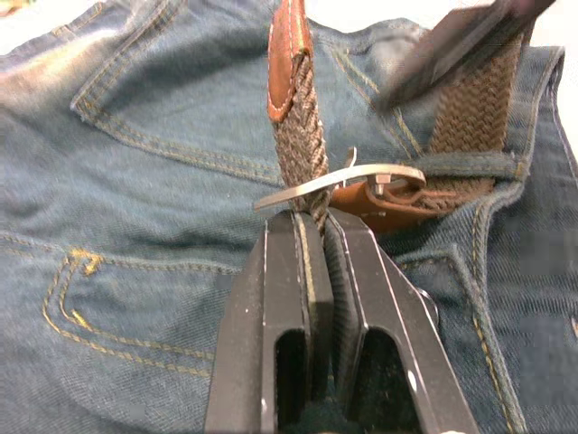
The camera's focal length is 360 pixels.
Work out whether the point at x=128, y=249 or the point at x=416, y=312 is the more distant one.
Answer: point at x=128, y=249
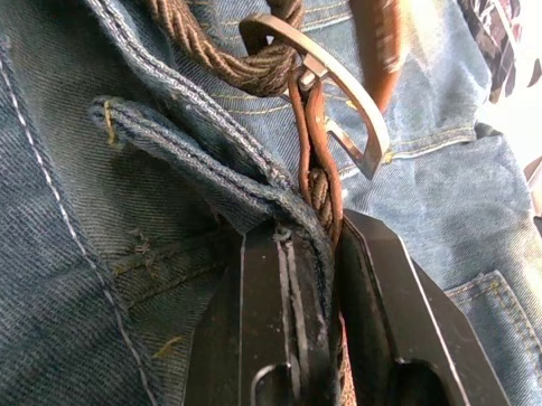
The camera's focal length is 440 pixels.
Work out whether the point at x=27, y=107 or the point at x=508, y=290 is the more distant one.
Answer: point at x=508, y=290
